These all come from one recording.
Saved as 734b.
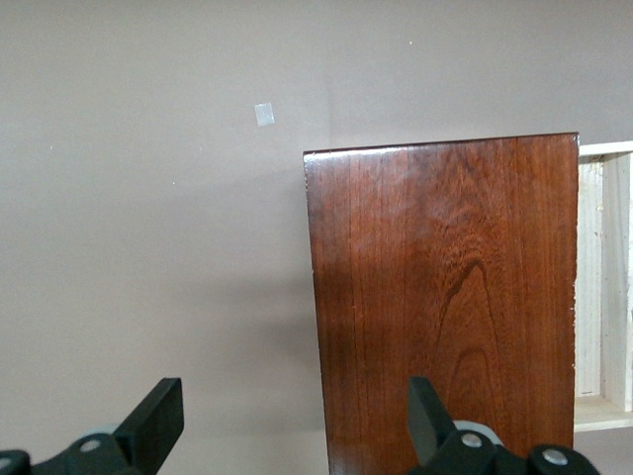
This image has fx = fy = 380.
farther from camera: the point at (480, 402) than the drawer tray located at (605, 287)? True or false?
false
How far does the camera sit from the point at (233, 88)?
Along the camera's viewing axis, the point at (233, 88) is 541 millimetres out.
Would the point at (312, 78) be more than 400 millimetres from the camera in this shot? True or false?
true
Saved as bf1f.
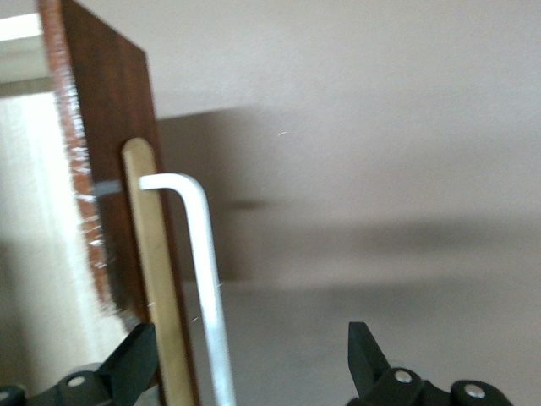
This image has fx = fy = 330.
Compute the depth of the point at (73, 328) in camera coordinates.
The depth of the point at (73, 328) is 220 millimetres.
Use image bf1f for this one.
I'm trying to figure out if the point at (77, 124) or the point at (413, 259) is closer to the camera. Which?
Measured from the camera, the closer of the point at (77, 124) and the point at (413, 259) is the point at (77, 124).
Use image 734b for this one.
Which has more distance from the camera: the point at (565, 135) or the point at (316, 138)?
Depth comparison of the point at (316, 138) and the point at (565, 135): the farther is the point at (316, 138).
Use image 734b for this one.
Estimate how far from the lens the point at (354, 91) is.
Relative to the camera, the point at (354, 91) sits at a depth of 543 millimetres.
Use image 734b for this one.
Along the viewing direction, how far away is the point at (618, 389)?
The distance between the lens and the point at (618, 389) is 449 millimetres.
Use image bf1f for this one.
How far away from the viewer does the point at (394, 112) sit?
Relative to the camera, the point at (394, 112) sits at a depth of 292 millimetres.
